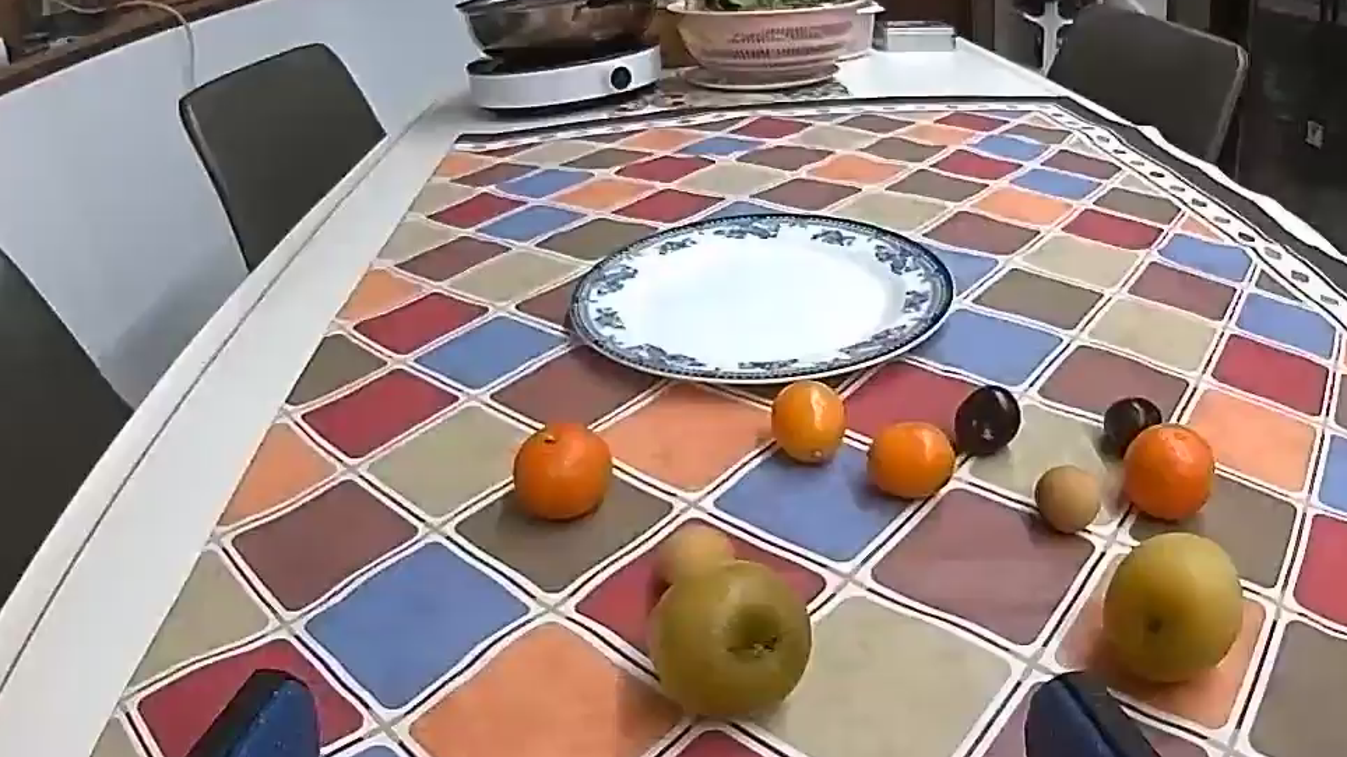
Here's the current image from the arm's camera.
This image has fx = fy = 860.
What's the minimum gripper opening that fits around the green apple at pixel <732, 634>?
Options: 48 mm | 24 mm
48 mm
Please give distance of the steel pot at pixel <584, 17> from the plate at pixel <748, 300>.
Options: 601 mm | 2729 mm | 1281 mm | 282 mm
601 mm
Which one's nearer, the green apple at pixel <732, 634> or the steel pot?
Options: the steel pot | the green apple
the green apple
